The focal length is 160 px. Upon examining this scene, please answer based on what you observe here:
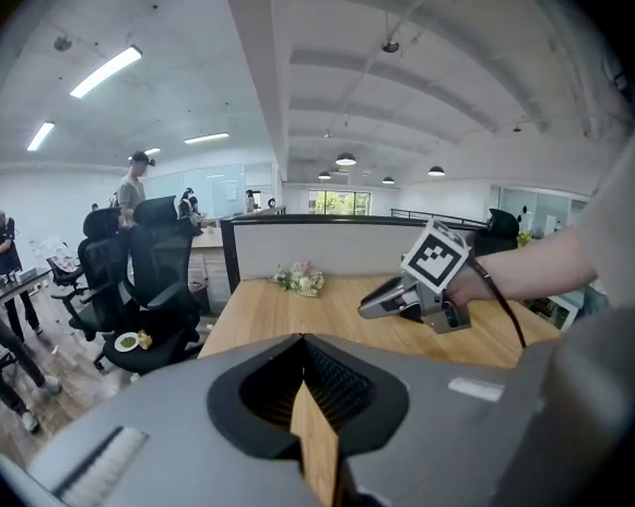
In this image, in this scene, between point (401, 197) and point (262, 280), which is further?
point (401, 197)

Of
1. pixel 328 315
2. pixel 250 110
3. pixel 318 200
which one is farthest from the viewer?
pixel 318 200

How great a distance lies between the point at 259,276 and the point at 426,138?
22.283 ft

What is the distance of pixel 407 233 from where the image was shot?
80.6 centimetres

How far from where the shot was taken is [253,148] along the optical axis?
174.63 inches

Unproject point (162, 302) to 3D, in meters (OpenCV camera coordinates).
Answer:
(-0.634, 0.199, 0.499)

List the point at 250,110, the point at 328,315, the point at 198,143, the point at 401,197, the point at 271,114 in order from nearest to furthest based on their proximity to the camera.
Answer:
1. the point at 328,315
2. the point at 271,114
3. the point at 250,110
4. the point at 198,143
5. the point at 401,197

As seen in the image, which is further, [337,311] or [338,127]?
[338,127]

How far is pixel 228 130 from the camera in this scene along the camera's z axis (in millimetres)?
3865

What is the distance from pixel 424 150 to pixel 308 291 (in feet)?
24.567

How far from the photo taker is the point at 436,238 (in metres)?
0.196

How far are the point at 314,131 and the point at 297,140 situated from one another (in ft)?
2.378

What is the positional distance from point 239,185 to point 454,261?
18.464 feet

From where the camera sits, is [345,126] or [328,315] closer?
[328,315]

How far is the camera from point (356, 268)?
32.06 inches

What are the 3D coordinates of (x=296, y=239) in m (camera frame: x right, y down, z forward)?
(-0.091, -0.061, 0.718)

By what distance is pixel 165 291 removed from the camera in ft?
1.908

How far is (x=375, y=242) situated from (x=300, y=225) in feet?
1.232

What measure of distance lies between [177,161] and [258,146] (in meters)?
2.673

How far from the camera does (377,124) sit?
4096 mm

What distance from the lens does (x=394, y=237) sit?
0.800m

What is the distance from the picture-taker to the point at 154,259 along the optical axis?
77.2 centimetres

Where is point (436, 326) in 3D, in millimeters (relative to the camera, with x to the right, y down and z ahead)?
(199, 119, 229)
